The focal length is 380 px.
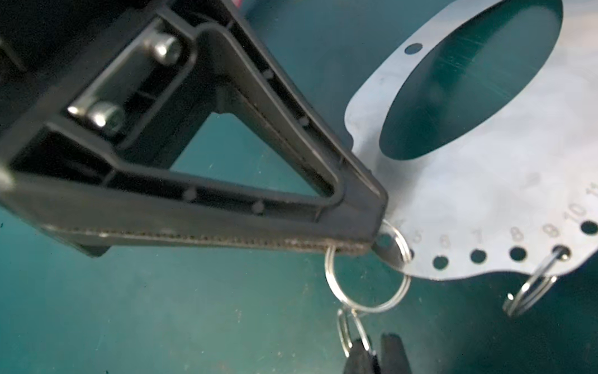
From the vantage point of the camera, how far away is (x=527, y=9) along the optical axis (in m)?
0.16

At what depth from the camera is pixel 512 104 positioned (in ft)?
0.47

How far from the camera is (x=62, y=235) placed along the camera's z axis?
0.331ft

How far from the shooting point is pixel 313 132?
122mm

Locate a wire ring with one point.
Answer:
(368,274)

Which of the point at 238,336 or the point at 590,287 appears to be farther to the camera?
the point at 238,336

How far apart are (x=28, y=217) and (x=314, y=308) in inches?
4.42

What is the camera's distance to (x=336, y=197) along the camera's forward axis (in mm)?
119

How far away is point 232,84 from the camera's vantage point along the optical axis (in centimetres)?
12.1

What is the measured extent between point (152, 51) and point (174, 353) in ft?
0.52

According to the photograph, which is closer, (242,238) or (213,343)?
(242,238)

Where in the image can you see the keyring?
[532, 291]

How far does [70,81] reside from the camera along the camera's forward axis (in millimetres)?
93

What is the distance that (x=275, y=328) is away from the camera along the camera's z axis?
0.603 feet

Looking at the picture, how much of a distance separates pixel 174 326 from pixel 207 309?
2.1 centimetres

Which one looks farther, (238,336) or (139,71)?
(238,336)

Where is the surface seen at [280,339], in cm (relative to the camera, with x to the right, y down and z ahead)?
(-0.5, 6.2, 18.1)

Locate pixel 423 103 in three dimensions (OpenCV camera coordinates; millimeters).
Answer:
(63, -39, 175)

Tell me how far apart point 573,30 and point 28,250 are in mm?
381
